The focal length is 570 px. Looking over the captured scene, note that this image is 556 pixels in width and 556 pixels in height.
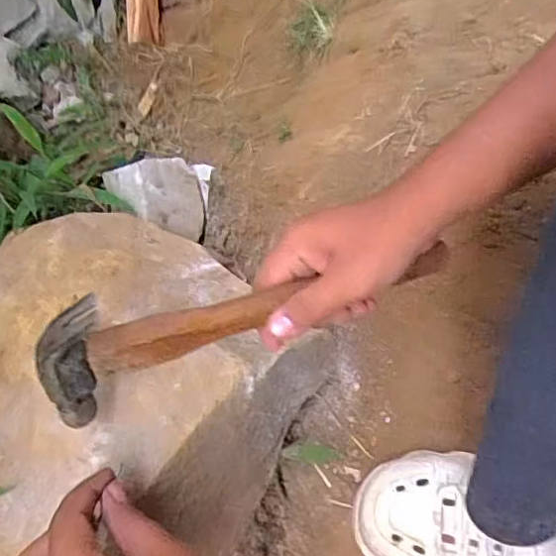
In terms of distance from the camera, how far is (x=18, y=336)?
1.507ft

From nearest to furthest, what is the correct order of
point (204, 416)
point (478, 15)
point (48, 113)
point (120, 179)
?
point (204, 416) < point (120, 179) < point (478, 15) < point (48, 113)

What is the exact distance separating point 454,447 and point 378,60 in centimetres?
42.4

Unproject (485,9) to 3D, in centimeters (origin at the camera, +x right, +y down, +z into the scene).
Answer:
(25.2, -32.6, 68.2)

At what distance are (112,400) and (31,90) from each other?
1.648ft

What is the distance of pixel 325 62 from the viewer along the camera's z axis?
2.267 ft

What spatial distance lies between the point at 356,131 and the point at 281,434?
0.319m

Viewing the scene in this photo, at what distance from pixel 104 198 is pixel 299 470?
0.328 meters

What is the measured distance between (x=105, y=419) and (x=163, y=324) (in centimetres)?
9.8

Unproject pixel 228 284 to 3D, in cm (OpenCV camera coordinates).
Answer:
(-4.4, 0.6, 51.0)

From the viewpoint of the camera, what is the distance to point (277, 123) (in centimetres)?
67.1

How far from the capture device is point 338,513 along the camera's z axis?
538 mm

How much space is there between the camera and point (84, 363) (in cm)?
34.2

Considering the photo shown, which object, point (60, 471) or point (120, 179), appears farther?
point (120, 179)

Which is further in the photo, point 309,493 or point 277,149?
point 277,149

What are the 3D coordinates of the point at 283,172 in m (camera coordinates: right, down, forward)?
(0.007, -0.117, 0.631)

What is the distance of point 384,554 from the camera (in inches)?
18.97

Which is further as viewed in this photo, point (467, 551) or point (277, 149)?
point (277, 149)

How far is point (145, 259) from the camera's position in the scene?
51.1 cm

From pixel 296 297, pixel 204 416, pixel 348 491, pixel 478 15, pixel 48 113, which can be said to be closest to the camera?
pixel 296 297

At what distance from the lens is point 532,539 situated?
36.9cm

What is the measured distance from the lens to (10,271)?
0.500 m
